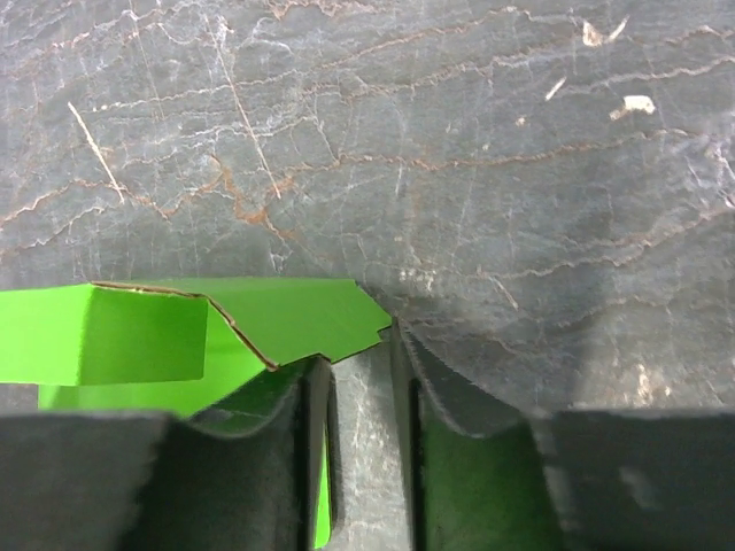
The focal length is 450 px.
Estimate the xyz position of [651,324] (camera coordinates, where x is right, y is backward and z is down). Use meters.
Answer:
(0.080, -0.124, 0.013)

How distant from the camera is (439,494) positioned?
63mm

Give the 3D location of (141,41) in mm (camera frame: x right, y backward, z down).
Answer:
(-105, -209, -110)

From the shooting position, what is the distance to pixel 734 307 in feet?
0.383

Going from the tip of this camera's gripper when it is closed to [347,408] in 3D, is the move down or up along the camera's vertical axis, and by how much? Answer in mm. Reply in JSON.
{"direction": "down", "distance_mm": 29}

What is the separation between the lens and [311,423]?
99mm

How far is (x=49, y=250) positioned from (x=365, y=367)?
7.38 inches

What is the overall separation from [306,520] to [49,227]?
22.2 cm

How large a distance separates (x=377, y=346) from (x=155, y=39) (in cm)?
17.5

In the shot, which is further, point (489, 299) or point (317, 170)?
point (317, 170)

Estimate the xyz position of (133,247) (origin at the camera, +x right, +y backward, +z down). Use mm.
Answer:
(-108, -207, -13)

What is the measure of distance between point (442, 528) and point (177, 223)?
17.1 centimetres

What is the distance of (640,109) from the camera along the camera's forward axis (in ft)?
0.415

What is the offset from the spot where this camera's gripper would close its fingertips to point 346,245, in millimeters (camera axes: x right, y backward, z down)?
(-5, -14, -29)

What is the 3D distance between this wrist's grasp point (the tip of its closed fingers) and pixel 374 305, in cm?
1.1

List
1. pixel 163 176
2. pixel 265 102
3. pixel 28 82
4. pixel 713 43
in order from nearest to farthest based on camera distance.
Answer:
1. pixel 713 43
2. pixel 265 102
3. pixel 163 176
4. pixel 28 82

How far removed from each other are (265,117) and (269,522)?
15.3 cm

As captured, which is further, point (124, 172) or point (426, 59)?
point (124, 172)

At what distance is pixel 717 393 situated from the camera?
0.386 ft

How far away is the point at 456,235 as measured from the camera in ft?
0.481

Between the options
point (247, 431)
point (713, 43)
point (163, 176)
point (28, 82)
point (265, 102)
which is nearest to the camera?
point (247, 431)

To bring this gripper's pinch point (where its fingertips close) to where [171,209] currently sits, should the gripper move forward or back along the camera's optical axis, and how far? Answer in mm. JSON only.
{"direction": "forward", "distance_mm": 49}

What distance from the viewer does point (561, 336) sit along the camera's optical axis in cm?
13.3

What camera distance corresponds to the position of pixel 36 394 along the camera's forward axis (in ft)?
0.771

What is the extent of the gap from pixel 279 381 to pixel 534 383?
0.267 ft

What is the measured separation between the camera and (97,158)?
0.220m

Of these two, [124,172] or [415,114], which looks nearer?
[415,114]
